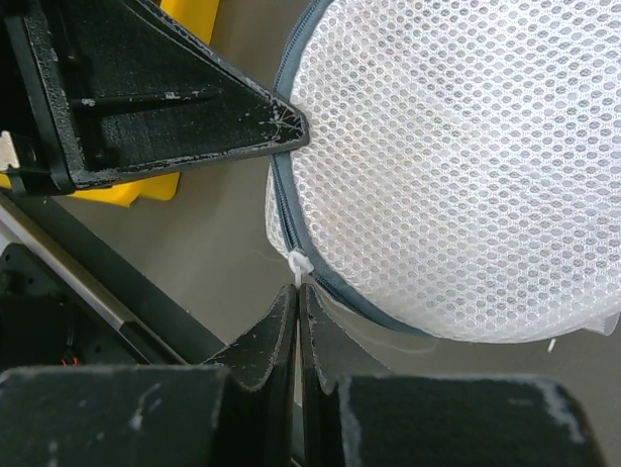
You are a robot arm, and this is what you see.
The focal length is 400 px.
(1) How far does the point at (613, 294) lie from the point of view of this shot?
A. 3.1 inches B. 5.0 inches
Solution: B. 5.0 inches
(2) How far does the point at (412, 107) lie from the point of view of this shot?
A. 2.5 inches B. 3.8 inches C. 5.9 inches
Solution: C. 5.9 inches
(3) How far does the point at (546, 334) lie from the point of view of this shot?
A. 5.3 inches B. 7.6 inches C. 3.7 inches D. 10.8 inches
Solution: A. 5.3 inches
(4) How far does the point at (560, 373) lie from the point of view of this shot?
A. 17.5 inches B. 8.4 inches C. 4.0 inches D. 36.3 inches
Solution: B. 8.4 inches
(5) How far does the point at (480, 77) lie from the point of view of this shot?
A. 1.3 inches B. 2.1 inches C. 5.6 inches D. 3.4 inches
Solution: C. 5.6 inches
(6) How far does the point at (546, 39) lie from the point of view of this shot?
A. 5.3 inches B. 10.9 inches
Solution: A. 5.3 inches
